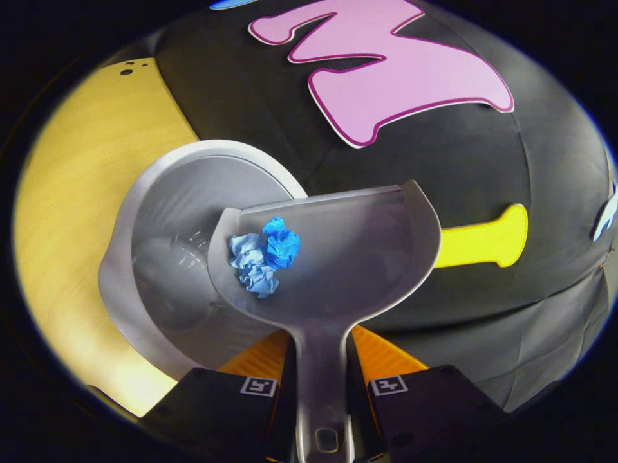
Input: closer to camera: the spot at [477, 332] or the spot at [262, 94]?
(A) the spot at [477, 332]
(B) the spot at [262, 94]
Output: (B) the spot at [262, 94]
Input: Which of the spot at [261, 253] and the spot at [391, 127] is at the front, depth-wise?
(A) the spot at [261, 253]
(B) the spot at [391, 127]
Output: (A) the spot at [261, 253]
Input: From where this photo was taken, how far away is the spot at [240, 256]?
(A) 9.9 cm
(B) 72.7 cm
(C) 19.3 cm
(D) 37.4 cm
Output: (C) 19.3 cm
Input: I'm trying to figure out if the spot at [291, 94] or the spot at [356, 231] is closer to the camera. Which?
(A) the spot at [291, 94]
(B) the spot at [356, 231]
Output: (B) the spot at [356, 231]
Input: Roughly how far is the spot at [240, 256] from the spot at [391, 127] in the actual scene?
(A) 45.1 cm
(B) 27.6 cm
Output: (B) 27.6 cm
